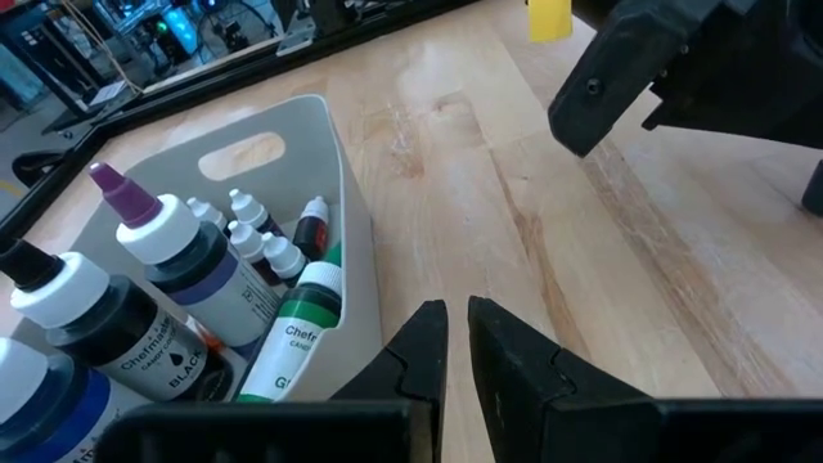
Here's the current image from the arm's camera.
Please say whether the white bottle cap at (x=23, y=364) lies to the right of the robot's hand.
no
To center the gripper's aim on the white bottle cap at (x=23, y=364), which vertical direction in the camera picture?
down
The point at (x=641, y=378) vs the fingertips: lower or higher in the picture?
lower
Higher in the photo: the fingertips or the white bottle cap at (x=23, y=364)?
the fingertips
